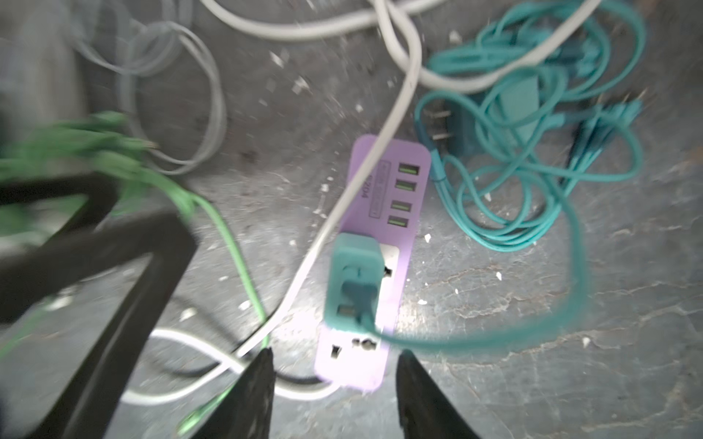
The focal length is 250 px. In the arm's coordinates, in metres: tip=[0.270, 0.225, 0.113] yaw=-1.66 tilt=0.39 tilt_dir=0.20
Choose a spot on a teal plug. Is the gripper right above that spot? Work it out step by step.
Teal plug: at (353, 284)
Where the gripper would land: (340, 320)
Gap right in the picture ≈ 0.006 m
Gap up in the picture ≈ 0.018 m
Picture right, in the arm's axes = (cos(yaw), sin(yaw)) = (cos(-1.66), sin(-1.66)) = (-0.089, -0.996)
Picture up, in the arm's axes = (-sin(yaw), cos(yaw)) = (0.996, -0.089)
Move = gap right · picture right + gap up · picture up = 0.006 · (-0.089, -0.996) + 0.018 · (0.996, -0.089) = (0.017, -0.008) m
New position = tip + move = (0.270, 0.225) + (0.017, -0.008) = (0.287, 0.217) m
Length of the move = √(0.017² + (-0.008)²) = 0.019 m
Lined up (within 0.02 m)? 0.019 < 0.02, so yes
